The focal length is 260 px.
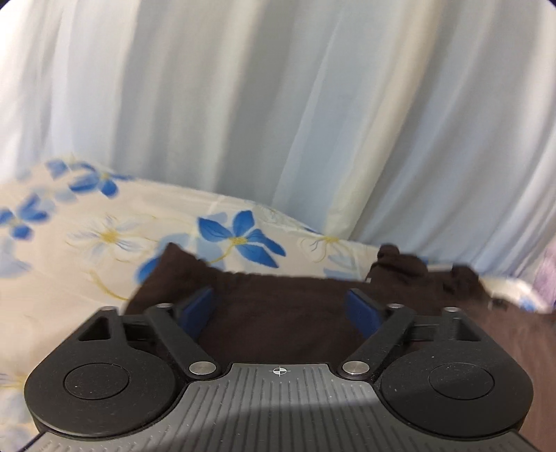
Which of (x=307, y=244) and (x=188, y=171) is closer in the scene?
(x=307, y=244)

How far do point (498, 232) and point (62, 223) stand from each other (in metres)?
0.84

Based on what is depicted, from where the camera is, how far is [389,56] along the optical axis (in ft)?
1.00

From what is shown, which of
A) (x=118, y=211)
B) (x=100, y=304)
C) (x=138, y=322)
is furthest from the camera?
(x=118, y=211)

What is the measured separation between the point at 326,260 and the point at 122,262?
0.22 m

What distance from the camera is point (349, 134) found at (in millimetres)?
385

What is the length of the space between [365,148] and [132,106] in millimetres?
387

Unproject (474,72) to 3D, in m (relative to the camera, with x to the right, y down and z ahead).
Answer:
(0.357, -0.287, 0.302)

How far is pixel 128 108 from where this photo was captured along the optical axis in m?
0.34

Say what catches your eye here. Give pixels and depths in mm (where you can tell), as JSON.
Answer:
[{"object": "floral-sheeted bed", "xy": [86, 250], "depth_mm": 214}, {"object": "curtain", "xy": [278, 105], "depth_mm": 370}, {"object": "garment", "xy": [278, 312]}]

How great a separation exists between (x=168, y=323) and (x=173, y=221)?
233 mm

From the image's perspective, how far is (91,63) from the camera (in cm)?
28.2

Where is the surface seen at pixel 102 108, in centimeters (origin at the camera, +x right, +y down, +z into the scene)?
(-30.5, -20.9, 33.1)

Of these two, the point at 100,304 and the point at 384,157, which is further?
the point at 384,157

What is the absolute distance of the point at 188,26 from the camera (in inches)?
11.28

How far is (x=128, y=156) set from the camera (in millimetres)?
387

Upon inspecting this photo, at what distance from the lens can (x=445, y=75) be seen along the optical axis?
31.8 cm

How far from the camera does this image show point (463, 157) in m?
0.40
